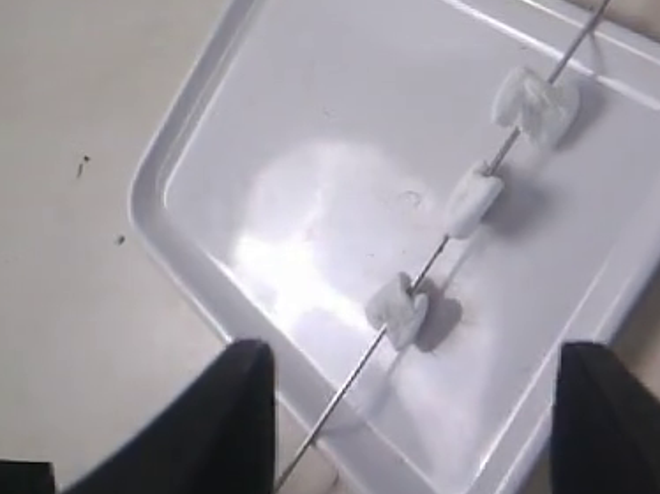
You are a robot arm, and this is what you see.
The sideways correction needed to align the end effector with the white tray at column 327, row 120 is 3.8 cm left.
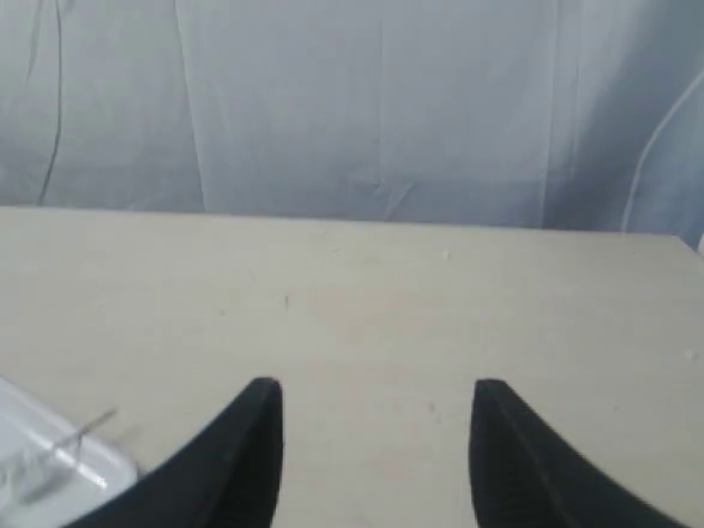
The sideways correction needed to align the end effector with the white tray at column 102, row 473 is 16.3 cm left.
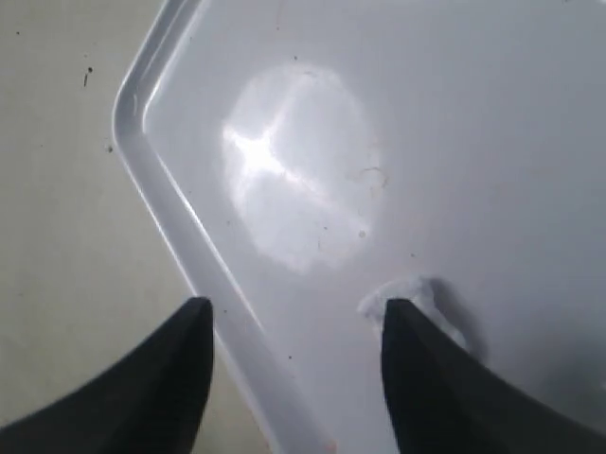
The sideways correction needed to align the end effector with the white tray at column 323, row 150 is 1.0 cm right.
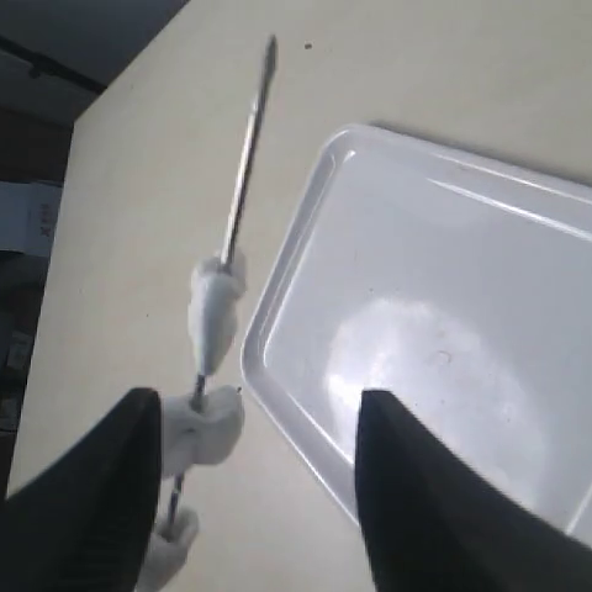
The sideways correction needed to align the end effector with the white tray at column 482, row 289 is 10.7 cm right.
